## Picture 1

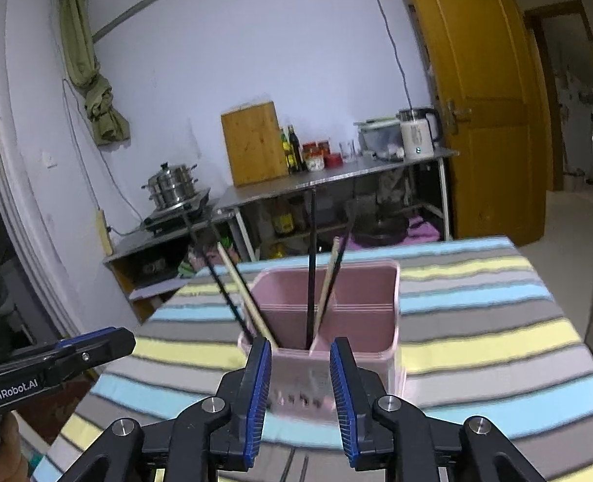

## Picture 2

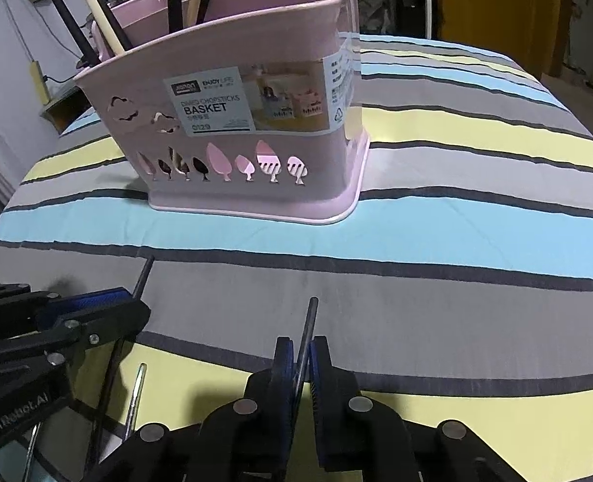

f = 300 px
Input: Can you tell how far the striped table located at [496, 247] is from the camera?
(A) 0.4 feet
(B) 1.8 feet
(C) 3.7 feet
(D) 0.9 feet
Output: A
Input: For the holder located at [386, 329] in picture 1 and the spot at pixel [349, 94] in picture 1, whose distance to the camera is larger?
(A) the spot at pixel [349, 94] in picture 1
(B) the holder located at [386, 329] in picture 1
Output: A
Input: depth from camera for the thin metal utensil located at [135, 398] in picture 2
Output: 0.4 feet
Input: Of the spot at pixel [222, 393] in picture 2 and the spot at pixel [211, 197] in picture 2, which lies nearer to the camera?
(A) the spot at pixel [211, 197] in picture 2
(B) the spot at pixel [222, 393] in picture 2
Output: B
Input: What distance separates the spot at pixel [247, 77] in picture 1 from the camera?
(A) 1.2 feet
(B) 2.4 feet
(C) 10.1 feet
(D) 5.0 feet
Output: D
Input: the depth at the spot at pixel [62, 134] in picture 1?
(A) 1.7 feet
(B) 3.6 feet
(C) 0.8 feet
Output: B
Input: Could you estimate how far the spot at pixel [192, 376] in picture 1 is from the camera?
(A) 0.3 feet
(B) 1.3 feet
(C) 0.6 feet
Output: B
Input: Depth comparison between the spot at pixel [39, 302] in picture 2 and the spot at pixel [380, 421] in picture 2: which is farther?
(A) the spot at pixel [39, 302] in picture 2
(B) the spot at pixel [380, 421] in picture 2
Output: A
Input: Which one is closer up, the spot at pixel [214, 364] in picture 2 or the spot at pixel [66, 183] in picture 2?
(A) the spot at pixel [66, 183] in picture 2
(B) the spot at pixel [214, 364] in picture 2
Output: B
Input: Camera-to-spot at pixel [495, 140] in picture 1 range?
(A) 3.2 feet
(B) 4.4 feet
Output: B
